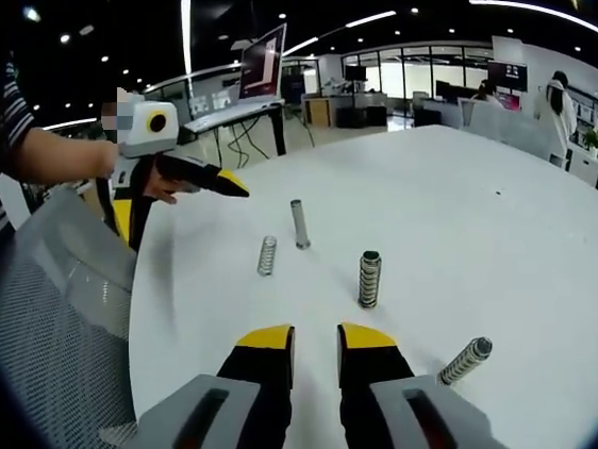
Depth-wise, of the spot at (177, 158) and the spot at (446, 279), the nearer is the spot at (446, 279).
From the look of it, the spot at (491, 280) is 15.9 cm from the camera.
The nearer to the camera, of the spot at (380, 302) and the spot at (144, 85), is the spot at (380, 302).
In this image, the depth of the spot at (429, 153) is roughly 49.6 cm.
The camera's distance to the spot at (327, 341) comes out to 15.4 cm.
